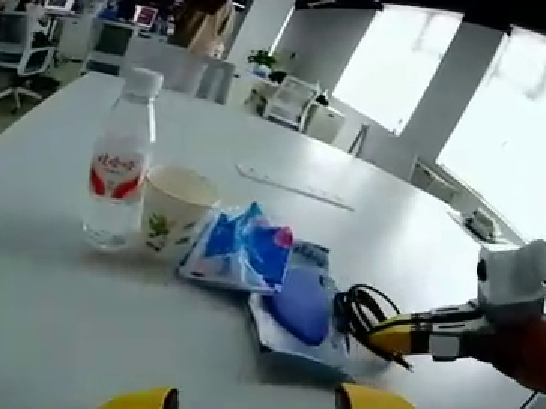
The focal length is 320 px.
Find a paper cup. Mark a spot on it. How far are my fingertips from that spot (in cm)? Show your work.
Where the fingertips would meet: pixel (251, 374), depth ≈ 12.4 cm
Paper cup: pixel (163, 232), depth ≈ 28.7 cm
Ahead = object depth - fingertip depth = 28.7 - 12.4 = 16.3 cm
Right of the fingertips ≈ -8.5 cm
Down from the fingertips ≈ -6.9 cm
Straight-line distance = sqrt(ahead^2 + right^2 + down^2) = sqrt(16.3^2 + (-8.5)^2 + (-6.9)^2) = 19.6 cm
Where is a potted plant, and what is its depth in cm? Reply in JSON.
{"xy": [263, 59], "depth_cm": 322.3}
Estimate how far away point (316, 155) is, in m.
0.972
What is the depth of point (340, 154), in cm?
117.5
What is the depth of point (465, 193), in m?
2.347
